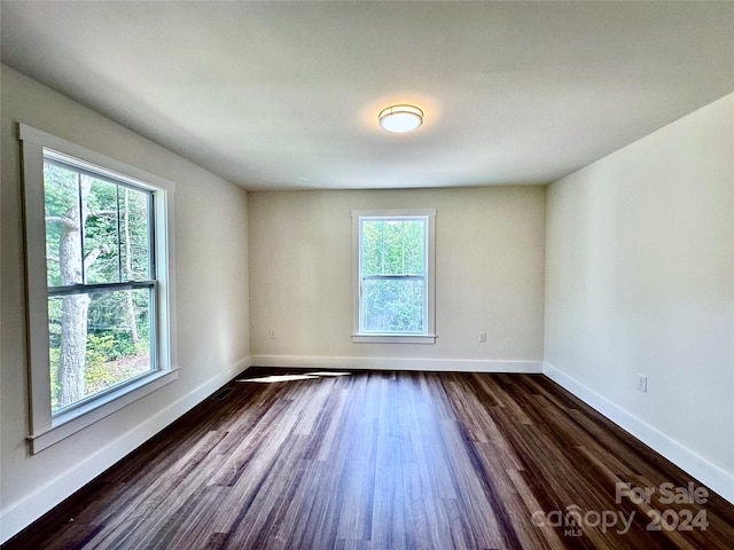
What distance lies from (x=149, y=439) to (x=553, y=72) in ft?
11.8

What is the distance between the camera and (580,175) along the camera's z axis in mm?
3229

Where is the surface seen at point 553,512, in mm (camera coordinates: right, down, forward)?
(1012, 1292, 1722)

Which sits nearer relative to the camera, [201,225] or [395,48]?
[395,48]

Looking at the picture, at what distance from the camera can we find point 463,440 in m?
2.45

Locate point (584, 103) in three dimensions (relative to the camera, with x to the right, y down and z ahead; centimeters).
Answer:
(131, -104, 192)

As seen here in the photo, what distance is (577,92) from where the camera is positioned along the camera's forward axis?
179 centimetres

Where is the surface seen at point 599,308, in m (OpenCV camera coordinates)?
(2.17, 0.32, 2.97)

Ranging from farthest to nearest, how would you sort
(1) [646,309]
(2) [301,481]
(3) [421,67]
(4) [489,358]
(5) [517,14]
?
(4) [489,358] → (1) [646,309] → (2) [301,481] → (3) [421,67] → (5) [517,14]

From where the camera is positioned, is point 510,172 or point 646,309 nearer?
point 646,309

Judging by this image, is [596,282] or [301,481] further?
[596,282]

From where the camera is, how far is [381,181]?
3.70 meters

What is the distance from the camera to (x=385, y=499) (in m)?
1.82

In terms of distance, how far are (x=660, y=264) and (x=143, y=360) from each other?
402 cm

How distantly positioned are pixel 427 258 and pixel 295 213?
183 centimetres

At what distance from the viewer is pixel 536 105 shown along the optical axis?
6.37 ft

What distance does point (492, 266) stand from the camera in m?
4.00

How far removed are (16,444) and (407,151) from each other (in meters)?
3.06

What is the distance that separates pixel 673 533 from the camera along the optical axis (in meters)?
1.61

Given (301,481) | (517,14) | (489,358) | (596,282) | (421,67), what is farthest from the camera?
(489,358)

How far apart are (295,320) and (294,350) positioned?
40 centimetres

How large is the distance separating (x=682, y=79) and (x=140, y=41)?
2677 mm

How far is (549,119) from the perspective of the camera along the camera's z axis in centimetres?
213
